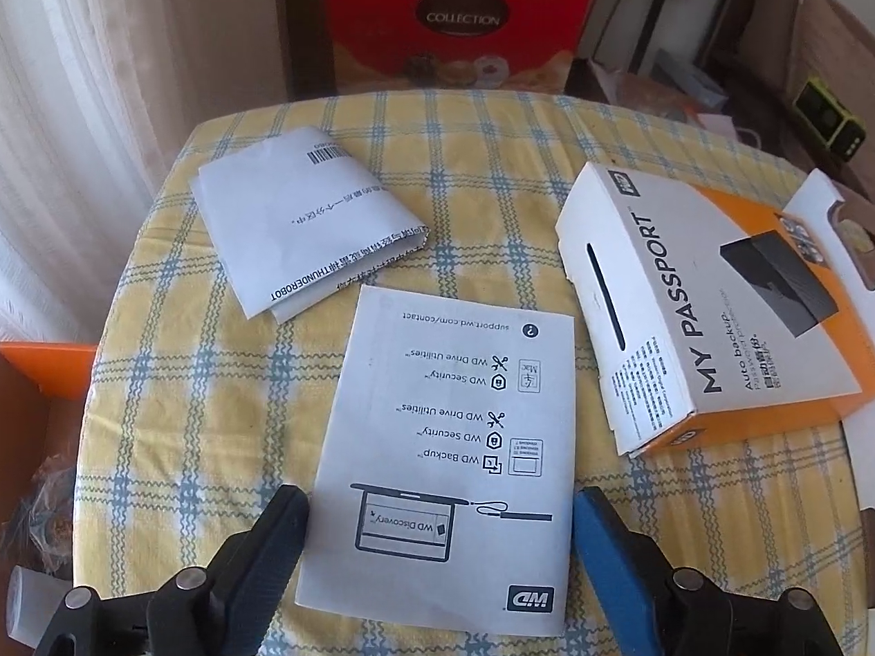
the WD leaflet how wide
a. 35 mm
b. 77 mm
b
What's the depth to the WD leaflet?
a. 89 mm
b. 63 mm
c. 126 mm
c
